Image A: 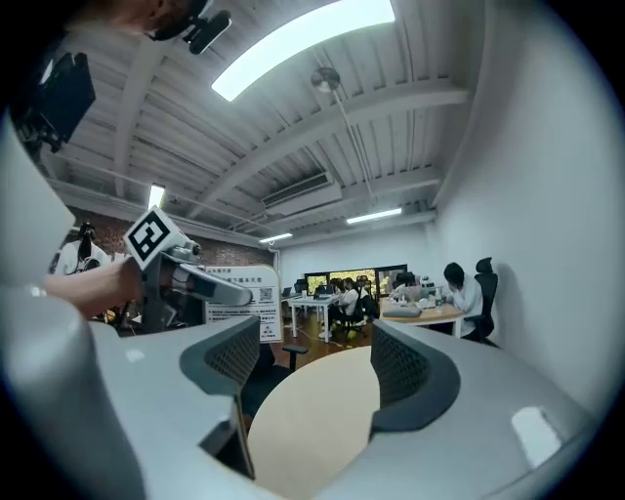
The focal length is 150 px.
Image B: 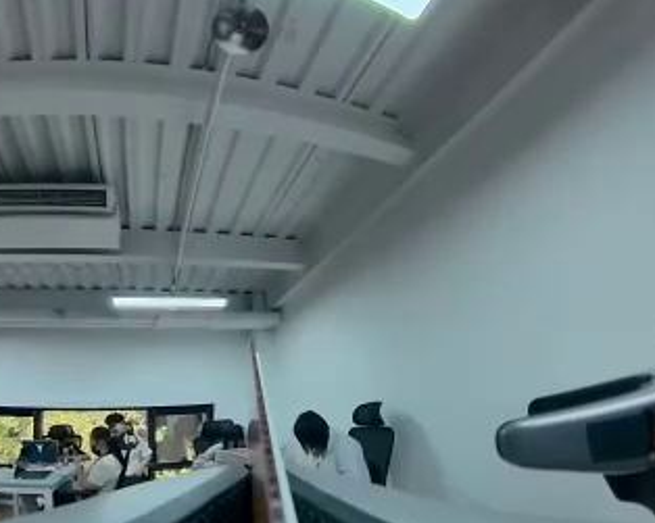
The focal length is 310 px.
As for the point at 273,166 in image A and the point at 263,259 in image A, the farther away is the point at 263,259 in image A.
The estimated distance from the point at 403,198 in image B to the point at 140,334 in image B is 3.56 metres.
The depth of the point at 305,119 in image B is 1.64 metres.
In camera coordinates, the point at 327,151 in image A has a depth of 1.90 metres.
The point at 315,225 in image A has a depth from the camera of 4.73 metres.
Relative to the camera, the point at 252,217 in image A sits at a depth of 3.25 metres.
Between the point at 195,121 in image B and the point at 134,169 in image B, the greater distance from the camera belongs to the point at 134,169 in image B.
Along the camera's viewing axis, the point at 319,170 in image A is 2.31 metres out.
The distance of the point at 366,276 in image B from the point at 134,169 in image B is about 1.95 metres.
